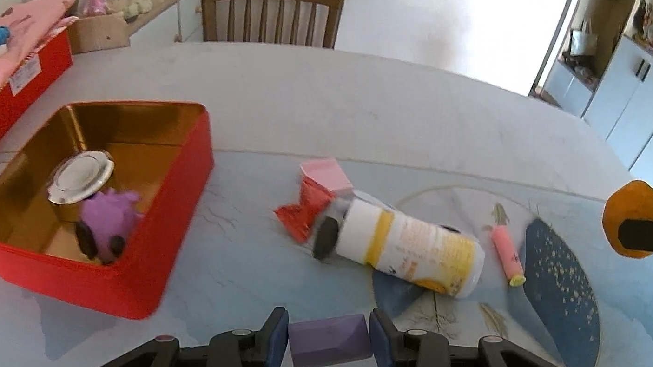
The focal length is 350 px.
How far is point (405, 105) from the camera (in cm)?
44.4
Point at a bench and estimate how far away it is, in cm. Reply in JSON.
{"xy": [378, 109], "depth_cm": 42.6}
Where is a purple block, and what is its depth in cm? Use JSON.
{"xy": [330, 341], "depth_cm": 14.0}
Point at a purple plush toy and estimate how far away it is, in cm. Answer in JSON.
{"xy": [107, 224], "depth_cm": 20.5}
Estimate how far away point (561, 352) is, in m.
0.237
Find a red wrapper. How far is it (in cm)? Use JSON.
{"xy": [302, 213], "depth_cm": 27.8}
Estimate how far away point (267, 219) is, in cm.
29.0
